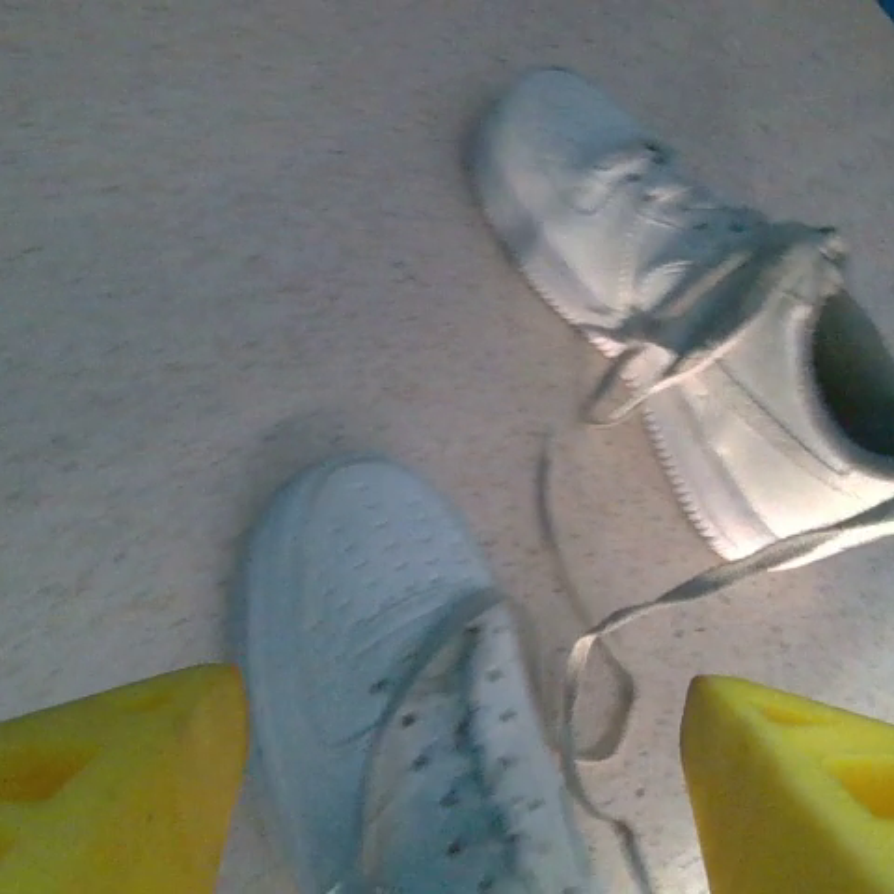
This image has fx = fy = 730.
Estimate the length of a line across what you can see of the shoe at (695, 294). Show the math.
Real span ~ 25.4 cm
Endpoints: (525, 76), (862, 510)
Apparent span = sqrt((862 - 525)**2 + (510 - 76)**2) = 549 px
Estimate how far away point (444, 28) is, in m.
0.421
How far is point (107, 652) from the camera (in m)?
0.262
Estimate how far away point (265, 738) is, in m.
0.232
